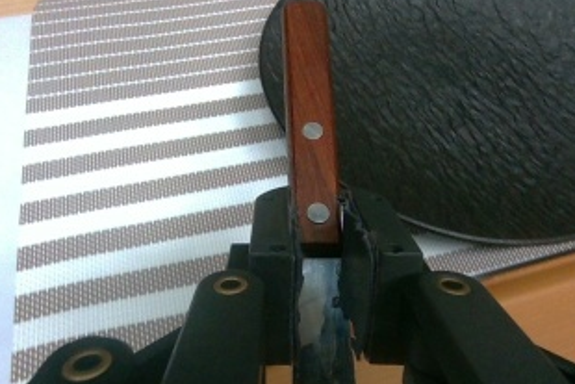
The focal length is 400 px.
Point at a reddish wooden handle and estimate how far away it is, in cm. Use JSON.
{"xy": [305, 28], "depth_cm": 11.7}
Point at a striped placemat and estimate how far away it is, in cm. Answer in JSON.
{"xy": [156, 145], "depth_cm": 20.4}
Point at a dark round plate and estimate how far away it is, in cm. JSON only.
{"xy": [505, 102], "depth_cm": 21.5}
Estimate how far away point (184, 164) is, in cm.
19.9
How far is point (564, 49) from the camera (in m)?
0.23
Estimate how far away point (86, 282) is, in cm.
16.9
